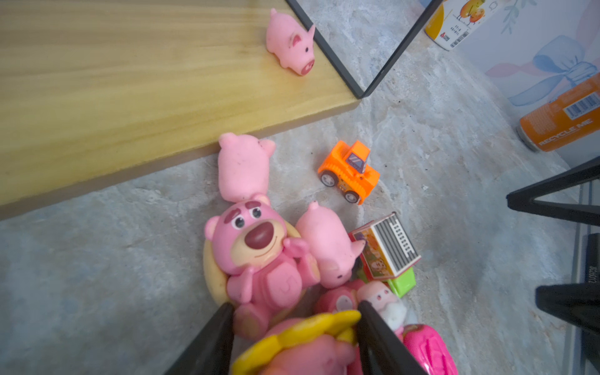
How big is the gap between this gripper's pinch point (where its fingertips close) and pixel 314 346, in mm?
23

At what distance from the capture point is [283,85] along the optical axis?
0.179 meters

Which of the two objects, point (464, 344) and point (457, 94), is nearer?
point (464, 344)

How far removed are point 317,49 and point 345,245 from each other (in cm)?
19.1

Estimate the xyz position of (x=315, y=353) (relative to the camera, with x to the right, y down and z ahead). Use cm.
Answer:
(0.7, 5.1, 7.1)

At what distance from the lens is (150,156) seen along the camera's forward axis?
4.65 inches

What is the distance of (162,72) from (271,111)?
75mm

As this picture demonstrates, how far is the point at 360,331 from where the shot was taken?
0.284 feet

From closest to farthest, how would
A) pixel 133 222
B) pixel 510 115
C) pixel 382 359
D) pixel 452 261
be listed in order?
pixel 382 359 → pixel 133 222 → pixel 452 261 → pixel 510 115

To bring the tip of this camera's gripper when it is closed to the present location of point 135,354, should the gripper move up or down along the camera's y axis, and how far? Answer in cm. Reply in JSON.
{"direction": "down", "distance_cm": 1.7}

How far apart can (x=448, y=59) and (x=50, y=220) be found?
527mm

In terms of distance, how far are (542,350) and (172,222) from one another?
0.314 meters

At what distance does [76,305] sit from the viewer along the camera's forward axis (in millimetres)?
93

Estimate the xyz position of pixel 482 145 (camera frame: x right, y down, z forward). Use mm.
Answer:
(261, -61, 292)

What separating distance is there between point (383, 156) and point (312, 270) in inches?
5.80

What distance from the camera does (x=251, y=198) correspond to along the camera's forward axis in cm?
11.7

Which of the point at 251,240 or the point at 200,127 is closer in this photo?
the point at 251,240

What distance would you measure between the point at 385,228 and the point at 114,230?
0.147 m

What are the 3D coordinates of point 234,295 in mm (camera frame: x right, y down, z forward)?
(-26, 42, 91)

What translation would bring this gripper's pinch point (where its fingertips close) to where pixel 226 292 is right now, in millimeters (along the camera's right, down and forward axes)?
(-30, -8, 1)

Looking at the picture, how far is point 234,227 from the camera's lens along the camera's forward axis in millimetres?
96

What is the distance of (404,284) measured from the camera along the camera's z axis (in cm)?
12.3

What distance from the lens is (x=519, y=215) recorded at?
254mm

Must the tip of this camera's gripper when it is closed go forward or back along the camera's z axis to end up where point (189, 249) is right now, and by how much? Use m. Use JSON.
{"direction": "forward", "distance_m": 0.023}

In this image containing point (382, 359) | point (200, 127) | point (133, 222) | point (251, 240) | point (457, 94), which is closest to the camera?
point (382, 359)

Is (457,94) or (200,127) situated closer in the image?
(200,127)

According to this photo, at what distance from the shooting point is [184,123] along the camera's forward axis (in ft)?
0.435
